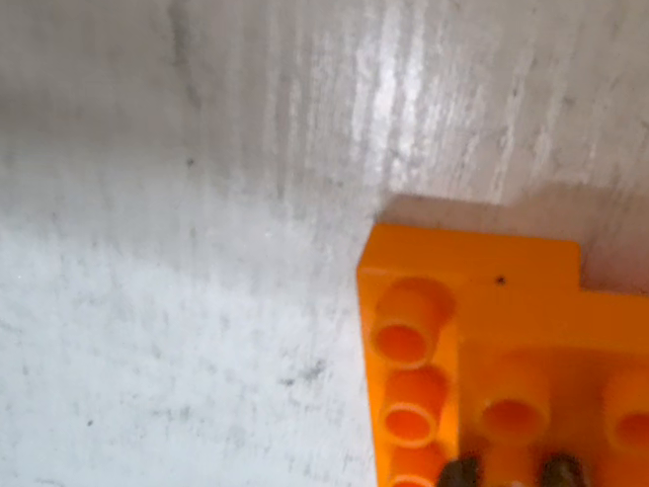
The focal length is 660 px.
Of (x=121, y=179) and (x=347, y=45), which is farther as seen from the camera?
(x=121, y=179)

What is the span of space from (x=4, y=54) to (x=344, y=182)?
50 millimetres

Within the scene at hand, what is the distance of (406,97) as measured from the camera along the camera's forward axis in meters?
0.092

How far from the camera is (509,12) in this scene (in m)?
0.080

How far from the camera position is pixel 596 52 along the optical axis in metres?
0.080

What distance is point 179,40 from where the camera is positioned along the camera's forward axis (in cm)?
9.7

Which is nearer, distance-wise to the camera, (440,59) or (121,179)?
(440,59)

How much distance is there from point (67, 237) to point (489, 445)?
0.248ft

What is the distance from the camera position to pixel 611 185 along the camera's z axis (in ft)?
0.297

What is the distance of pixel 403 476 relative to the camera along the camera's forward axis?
4.55 inches

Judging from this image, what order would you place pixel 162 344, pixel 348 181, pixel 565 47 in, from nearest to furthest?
pixel 565 47, pixel 348 181, pixel 162 344

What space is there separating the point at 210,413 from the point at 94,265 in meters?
0.036

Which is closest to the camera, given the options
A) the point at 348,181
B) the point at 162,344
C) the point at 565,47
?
the point at 565,47

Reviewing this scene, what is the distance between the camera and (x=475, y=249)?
0.099 meters

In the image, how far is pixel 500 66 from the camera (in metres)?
0.085

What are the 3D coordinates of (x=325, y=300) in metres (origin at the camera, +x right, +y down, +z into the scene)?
(0.001, 0.008, 0.118)

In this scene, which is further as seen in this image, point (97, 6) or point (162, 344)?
point (162, 344)

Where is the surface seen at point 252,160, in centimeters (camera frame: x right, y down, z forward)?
(-1.0, -1.2, 10.6)

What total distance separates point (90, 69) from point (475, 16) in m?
0.056

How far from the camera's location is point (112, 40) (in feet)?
0.330

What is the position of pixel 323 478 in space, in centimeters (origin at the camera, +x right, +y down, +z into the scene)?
(0.2, 4.3, 14.7)

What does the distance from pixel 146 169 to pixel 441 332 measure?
0.167 ft
